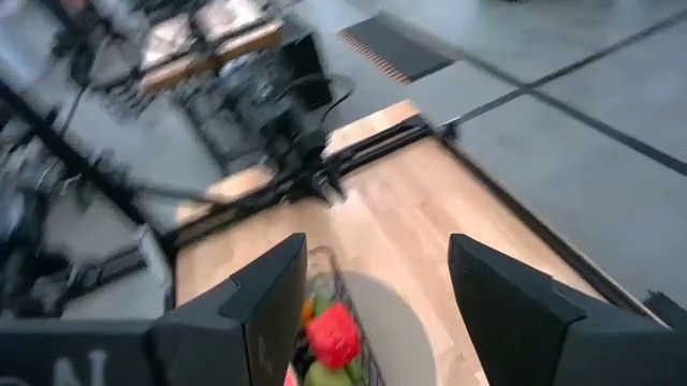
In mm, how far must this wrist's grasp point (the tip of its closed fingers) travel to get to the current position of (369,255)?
633

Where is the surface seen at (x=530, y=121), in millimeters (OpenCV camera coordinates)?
(1219, -447, 2143)

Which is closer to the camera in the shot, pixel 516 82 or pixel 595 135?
pixel 595 135

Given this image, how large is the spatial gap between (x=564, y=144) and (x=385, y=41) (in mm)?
2106

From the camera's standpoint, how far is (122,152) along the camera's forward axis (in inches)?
129.14

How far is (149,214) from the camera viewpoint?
813mm

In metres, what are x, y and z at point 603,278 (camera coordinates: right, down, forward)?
(0.432, 0.139, 0.549)

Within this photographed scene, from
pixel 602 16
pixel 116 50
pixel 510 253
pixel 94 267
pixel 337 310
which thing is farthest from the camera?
pixel 602 16

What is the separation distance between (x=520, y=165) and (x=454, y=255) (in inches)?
82.23

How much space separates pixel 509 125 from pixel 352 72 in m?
1.542

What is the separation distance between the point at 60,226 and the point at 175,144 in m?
1.136

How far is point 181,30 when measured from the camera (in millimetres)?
2348

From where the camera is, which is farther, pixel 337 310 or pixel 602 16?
pixel 602 16

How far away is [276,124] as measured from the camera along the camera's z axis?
2.302ft

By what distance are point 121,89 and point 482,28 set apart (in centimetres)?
297.2

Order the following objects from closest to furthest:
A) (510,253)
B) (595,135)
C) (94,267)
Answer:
(510,253), (94,267), (595,135)

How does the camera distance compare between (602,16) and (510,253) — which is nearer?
(510,253)

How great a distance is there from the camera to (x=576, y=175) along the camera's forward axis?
1.783 m

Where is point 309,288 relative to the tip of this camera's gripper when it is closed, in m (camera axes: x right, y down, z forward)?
(-0.062, 0.159, 0.521)

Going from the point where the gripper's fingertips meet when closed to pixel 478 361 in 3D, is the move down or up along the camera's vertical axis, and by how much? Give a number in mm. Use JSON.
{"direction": "down", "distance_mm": 249}

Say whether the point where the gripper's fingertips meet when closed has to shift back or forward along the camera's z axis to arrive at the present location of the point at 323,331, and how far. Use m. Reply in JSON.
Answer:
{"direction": "forward", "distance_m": 0.374}

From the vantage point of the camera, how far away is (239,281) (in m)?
0.072

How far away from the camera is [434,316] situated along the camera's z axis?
23.75 inches

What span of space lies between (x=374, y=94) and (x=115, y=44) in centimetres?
193.4

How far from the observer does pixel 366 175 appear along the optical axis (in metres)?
0.904

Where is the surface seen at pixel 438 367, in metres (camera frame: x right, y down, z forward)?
(0.162, 0.280, 0.545)

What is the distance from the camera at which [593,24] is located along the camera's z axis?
2718 mm
